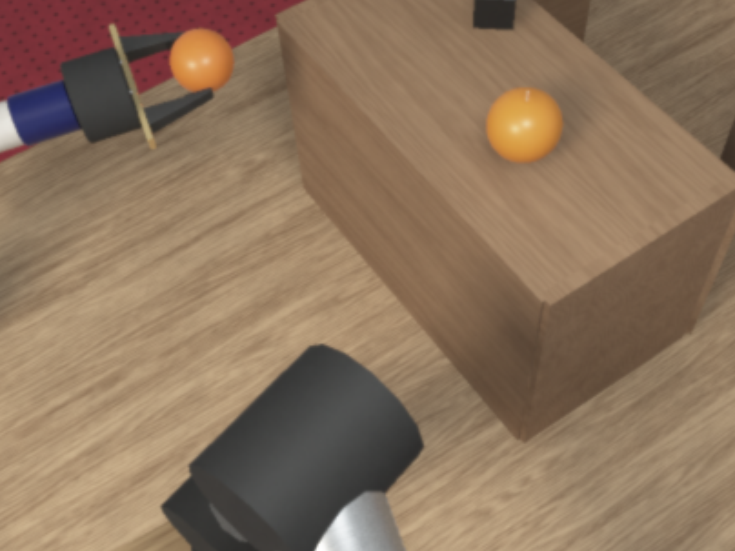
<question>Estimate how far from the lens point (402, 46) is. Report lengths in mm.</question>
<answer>1044</answer>
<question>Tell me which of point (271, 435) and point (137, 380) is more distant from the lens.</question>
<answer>point (137, 380)</answer>
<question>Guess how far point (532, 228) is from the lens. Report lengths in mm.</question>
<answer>904</answer>
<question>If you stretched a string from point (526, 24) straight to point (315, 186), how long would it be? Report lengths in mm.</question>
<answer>336</answer>
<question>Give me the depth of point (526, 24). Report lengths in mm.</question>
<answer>1053</answer>
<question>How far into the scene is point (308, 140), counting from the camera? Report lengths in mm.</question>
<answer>1186</answer>
